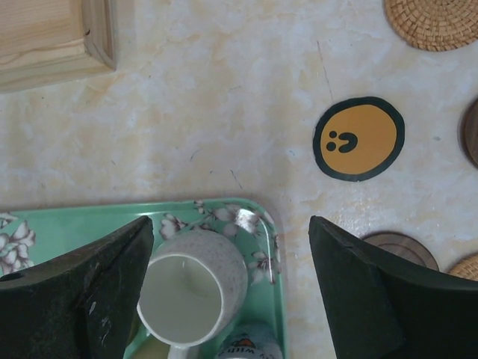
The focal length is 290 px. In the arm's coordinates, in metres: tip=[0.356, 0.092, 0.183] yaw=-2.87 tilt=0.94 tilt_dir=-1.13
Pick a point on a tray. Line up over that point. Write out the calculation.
Tray: at (35, 237)
Going straight down, the gripper lands at: (265, 209)
Error right in the picture ≈ -0.296 m
Error up in the picture ≈ -0.040 m
Picture right, in the arm's axes = (cos(yaw), sin(yaw)) = (cos(-2.87), sin(-2.87)) = (-0.963, -0.268)
Picture up, in the arm's axes = (-sin(yaw), cos(yaw)) = (0.268, -0.963)
Move = error right × picture right + error up × picture up = -0.296 × (-0.963, -0.268) + (-0.040) × (0.268, -0.963) = (0.274, 0.118) m
New position = tip + move = (0.356, 0.092) + (0.274, 0.118) = (0.630, 0.210) m
Length of the move = √(0.274² + 0.118²) = 0.298 m
Lined up before moving (within 0.02 m)? 0.298 ≥ 0.02, so no
